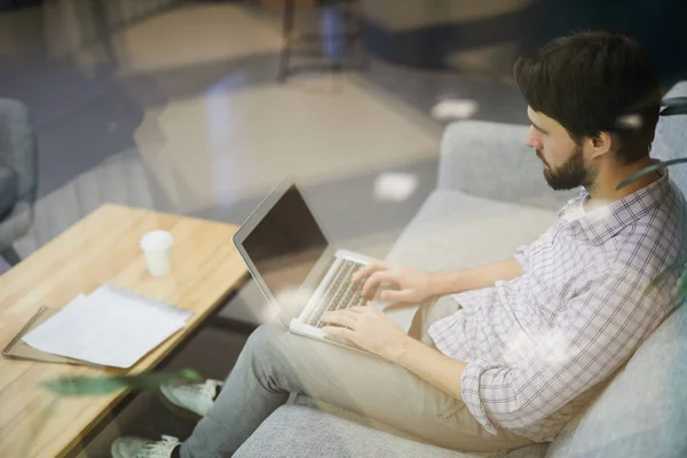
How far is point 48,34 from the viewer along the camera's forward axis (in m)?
3.88

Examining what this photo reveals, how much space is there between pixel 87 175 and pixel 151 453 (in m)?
1.29

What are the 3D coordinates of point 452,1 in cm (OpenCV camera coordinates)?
(63, -132, 389)

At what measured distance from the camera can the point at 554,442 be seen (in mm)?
1228

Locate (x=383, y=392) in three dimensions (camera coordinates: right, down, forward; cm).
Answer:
(8, 32, 132)

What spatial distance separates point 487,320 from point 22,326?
1042 mm

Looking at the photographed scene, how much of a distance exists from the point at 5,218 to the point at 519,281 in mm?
1578

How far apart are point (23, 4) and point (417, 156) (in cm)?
248

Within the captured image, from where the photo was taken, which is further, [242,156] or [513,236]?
[242,156]

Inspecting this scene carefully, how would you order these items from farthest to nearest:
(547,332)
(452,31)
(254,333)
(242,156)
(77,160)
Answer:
(452,31) → (242,156) → (77,160) → (254,333) → (547,332)

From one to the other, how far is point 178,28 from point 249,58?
0.79 m

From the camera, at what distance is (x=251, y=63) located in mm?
4160

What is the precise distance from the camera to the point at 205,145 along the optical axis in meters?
3.28

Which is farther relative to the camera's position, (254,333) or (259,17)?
(259,17)

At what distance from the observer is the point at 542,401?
3.69 feet

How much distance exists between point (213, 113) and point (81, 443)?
253 centimetres

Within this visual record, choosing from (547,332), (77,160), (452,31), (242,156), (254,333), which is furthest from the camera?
(452,31)

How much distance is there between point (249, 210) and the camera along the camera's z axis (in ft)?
8.88

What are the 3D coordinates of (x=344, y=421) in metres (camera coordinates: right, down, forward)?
(0.00, 0.38, 1.33)

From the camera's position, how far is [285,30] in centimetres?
443

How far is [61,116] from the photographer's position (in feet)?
10.2

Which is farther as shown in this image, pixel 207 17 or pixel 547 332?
pixel 207 17

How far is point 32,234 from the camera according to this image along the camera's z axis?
6.31ft
